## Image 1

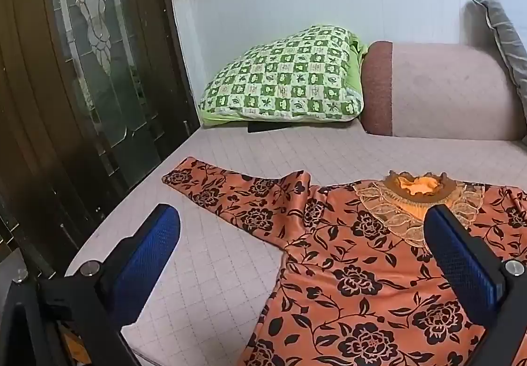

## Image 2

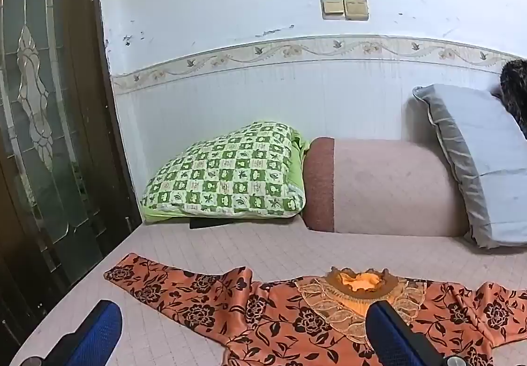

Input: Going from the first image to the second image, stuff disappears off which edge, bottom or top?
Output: Bottom.
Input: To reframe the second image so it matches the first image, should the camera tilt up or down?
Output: Down.
